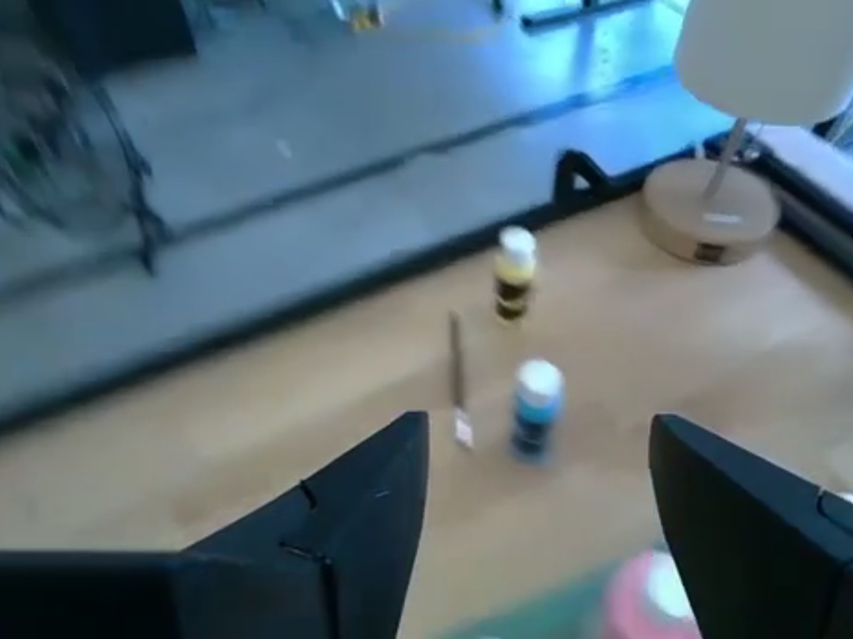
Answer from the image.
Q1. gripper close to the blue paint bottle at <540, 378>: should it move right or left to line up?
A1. right

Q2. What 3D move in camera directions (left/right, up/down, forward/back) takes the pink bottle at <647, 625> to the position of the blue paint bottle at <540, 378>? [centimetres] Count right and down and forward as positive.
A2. -3.6, -10.5, 13.6

